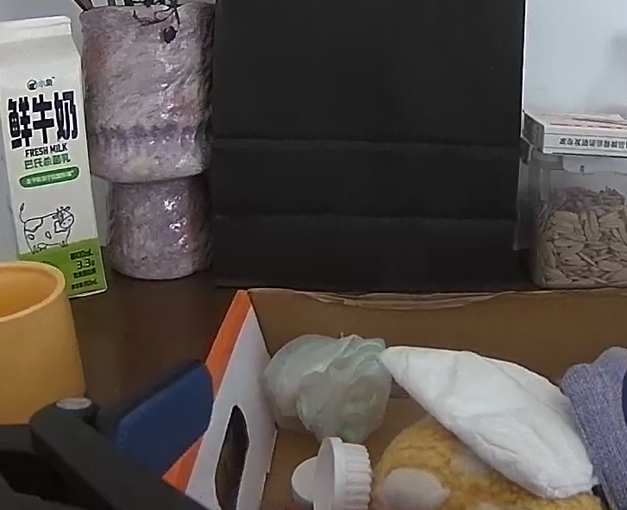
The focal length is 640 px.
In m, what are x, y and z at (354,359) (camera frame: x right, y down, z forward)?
(0.020, 0.051, 0.314)

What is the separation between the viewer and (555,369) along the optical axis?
37.0 cm

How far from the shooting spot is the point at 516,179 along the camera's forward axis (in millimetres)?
499

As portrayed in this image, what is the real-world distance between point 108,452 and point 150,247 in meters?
0.492

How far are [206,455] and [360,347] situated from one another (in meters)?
0.107

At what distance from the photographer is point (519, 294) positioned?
0.353 metres

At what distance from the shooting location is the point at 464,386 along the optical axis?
269 millimetres

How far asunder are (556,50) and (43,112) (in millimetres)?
469

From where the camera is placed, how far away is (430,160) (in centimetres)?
50.6

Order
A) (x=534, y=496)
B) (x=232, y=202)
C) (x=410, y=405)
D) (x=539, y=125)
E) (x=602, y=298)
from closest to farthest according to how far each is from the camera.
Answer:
(x=534, y=496), (x=410, y=405), (x=602, y=298), (x=539, y=125), (x=232, y=202)

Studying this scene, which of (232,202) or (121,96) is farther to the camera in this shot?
(232,202)

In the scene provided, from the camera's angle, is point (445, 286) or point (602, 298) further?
point (445, 286)

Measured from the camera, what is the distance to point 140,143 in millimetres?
516

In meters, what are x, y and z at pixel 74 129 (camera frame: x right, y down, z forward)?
(-0.196, -0.097, 0.492)

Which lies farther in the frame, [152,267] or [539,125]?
[152,267]

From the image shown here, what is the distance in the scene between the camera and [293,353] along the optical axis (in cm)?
33.8

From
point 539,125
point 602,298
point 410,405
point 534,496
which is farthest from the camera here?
point 539,125

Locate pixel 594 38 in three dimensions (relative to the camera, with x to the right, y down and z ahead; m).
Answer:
(0.271, -0.211, 0.561)

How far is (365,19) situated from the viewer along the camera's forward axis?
1.583 ft

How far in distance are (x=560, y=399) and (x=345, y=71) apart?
320mm

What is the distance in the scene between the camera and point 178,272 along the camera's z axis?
0.573 meters

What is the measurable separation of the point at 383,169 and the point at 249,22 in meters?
0.162

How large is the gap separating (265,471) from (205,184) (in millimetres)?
316
